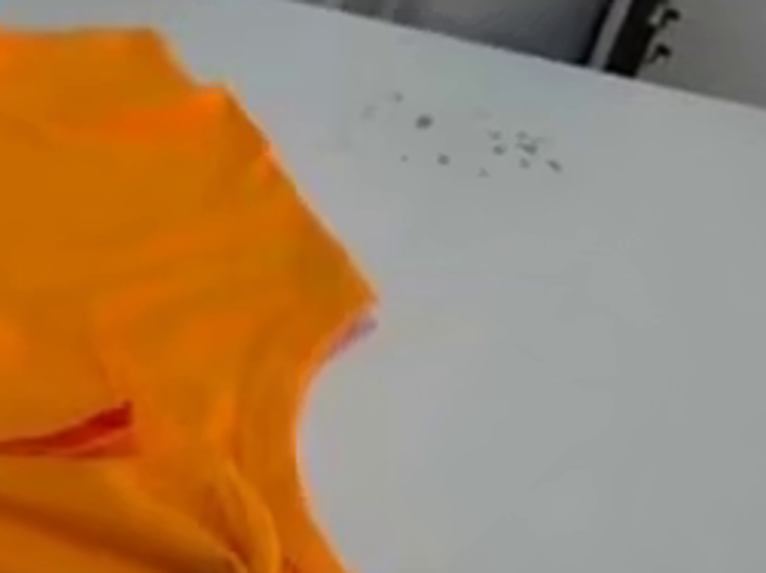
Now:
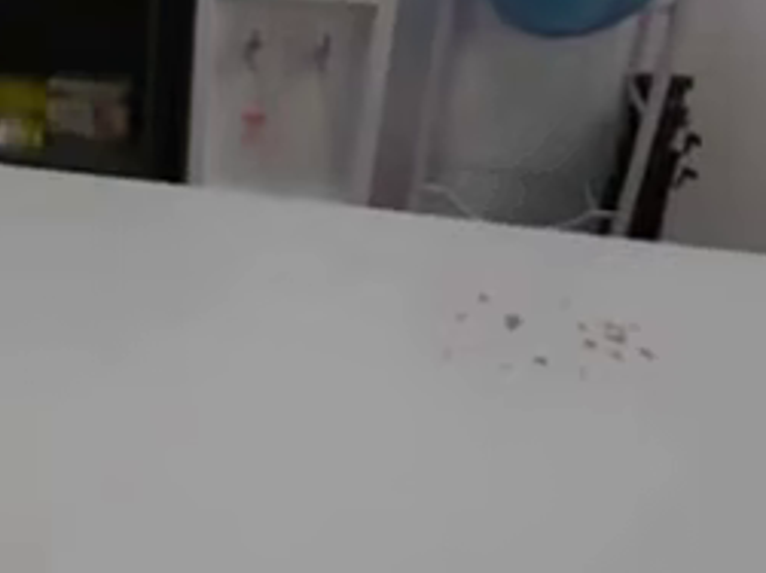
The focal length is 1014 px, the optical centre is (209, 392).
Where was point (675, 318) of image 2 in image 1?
[594, 138]
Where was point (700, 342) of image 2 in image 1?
[614, 163]
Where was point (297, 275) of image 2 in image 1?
[208, 52]
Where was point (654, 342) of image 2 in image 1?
[567, 157]
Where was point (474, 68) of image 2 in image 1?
out of view
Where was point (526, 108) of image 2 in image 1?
out of view
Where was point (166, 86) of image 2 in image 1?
out of view
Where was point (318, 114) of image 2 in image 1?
out of view
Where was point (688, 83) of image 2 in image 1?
out of view
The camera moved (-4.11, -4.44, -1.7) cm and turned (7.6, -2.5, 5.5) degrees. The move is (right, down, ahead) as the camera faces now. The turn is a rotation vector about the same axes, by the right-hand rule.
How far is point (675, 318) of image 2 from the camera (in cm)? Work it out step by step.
In image 1: (594, 138)
Lens distortion: small
Without the rotation = (594, 138) rotated by (-7.6, 2.5, -5.5) degrees = (615, 237)
Parallax in y = 237 - 318 = -81 px
Pixels from centre = 237 - 392 = -155 px
Depth = (focal length · move down - pixels from centre · move ahead) / parallax = (1014 · (-4.44) - (-155) · (-1.7)) / (-81) = (-4502.16 - 263.5) / (-81) = -4765.66 / (-81) = 58.8 cm
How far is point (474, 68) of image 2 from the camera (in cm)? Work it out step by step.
In image 1: out of view, so can't triangulate
Depth ≈ 181.3 cm
